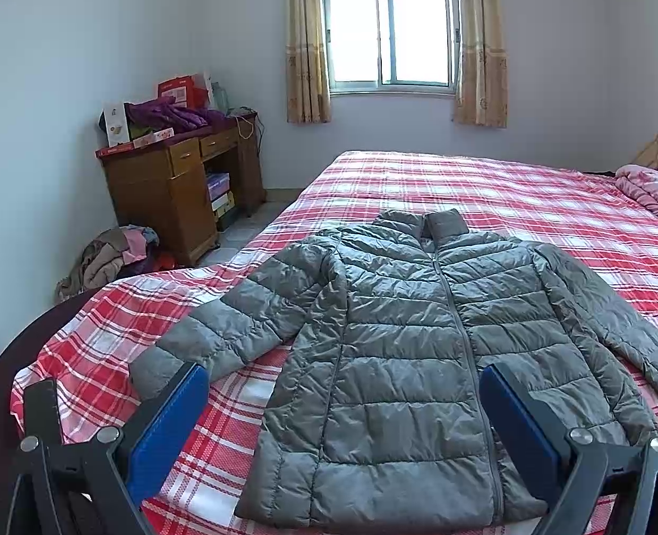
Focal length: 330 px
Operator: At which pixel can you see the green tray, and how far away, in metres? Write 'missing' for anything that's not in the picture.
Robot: missing
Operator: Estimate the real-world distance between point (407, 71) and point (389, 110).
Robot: 0.34 metres
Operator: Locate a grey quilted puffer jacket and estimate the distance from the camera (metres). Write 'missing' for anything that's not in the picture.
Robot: (408, 356), 0.40 metres
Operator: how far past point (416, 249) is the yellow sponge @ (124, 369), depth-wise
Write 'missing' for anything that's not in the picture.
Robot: missing
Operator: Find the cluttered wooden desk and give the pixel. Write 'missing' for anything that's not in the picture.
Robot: (180, 180)
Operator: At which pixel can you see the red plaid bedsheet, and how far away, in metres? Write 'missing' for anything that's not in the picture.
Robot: (552, 223), 0.79 metres
